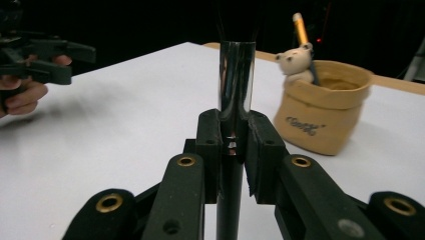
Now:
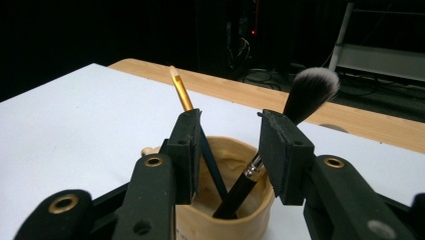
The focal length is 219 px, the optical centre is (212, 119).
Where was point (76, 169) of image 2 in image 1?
[193, 98]
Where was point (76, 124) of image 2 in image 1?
[186, 76]
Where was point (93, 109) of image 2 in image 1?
[196, 68]
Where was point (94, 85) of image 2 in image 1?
[193, 55]
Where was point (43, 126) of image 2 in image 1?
[161, 75]
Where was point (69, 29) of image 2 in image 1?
[158, 23]
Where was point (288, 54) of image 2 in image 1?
[355, 63]
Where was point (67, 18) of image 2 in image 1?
[158, 14]
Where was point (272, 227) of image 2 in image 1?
[355, 140]
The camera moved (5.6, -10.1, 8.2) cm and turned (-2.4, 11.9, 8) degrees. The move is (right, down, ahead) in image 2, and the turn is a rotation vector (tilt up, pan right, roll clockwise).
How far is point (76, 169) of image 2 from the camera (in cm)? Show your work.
Same point in image 1: (193, 98)
Lens distortion: small
Without the rotation = (193, 98) rotated by (2.4, -11.9, -8) degrees = (142, 94)
Disparity in y = 94 − 169 = -75 px
Pixels from centre = 94 − 119 = -25 px
Depth = (focal length × move down − pixels from centre × move ahead) ÷ disparity = (219 × (-10.1) − (-25) × 8.2) ÷ (-75) = (-2211.9 − (-205)) ÷ (-75) = -2006.9 ÷ (-75) = 26.8 cm
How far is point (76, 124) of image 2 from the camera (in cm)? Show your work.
Same point in image 1: (186, 76)
Lens distortion: small
Without the rotation = (186, 76) rotated by (2.4, -11.9, -8) degrees = (131, 72)
Disparity in x = 131 − 76 = 55 px
Pixels from centre = 131 − 212 = -81 px
Depth = (focal length × move right − pixels from centre × move ahead) ÷ disparity = (219 × 5.6 − (-81) × 8.2) ÷ 55 = (1226.4 − (-664.2)) ÷ 55 = 1890.6 ÷ 55 = 34.4 cm
